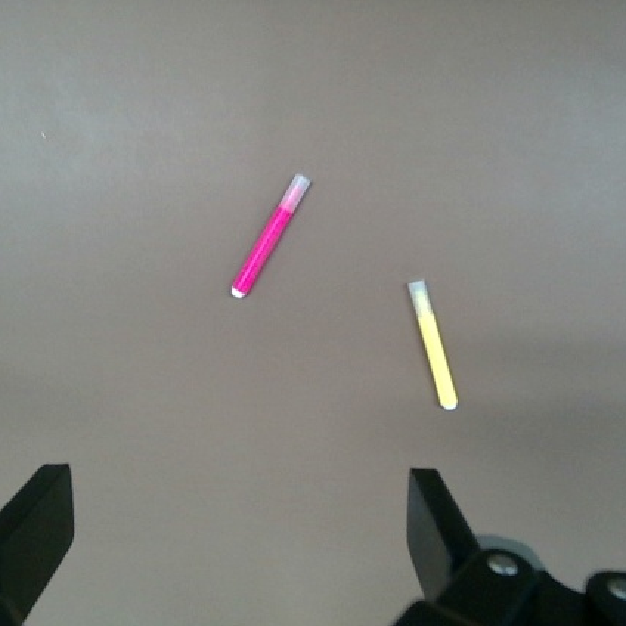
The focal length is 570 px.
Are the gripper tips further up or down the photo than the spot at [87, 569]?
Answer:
In the photo, the gripper tips appear further up.
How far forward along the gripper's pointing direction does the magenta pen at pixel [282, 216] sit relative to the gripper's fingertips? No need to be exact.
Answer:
The magenta pen at pixel [282, 216]: 0.40 m.
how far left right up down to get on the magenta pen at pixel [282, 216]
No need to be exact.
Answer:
The offset is 0.01 m to the right and 0.07 m up.
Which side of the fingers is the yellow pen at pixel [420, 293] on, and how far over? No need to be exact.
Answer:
Estimate: 0.15 m to the right.
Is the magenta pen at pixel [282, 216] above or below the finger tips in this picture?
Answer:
In the picture, the magenta pen at pixel [282, 216] is above the finger tips.
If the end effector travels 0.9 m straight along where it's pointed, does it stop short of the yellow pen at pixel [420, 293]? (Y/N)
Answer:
N
